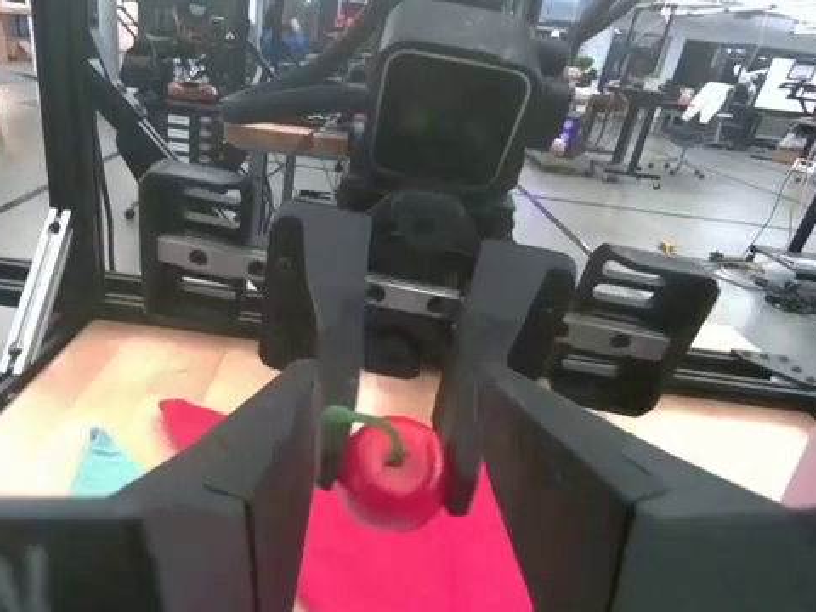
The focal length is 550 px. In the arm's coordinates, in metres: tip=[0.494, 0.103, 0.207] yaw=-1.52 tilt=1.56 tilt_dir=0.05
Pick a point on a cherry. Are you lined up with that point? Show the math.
Cherry: at (391, 471)
Going straight down, the gripper lands at: (367, 504)
Gap right in the picture ≈ 0.005 m
Gap up in the picture ≈ 0.007 m
Picture right, in the arm's axes = (cos(yaw), sin(yaw)) = (cos(-1.52), sin(-1.52)) = (0.051, -0.999)
Picture up, in the arm's axes = (-sin(yaw), cos(yaw)) = (0.999, 0.051)
Move = gap right × picture right + gap up × picture up = 0.005 × (0.051, -0.999) + 0.007 × (0.999, 0.051) = (0.007, -0.005) m
Target = tip + move = (0.494, 0.103) + (0.007, -0.005) = (0.501, 0.098) m
Length of the move = √(0.007² + (-0.005)²) = 0.009 m
Lined up (within 0.02 m)? 0.009 < 0.02, so yes
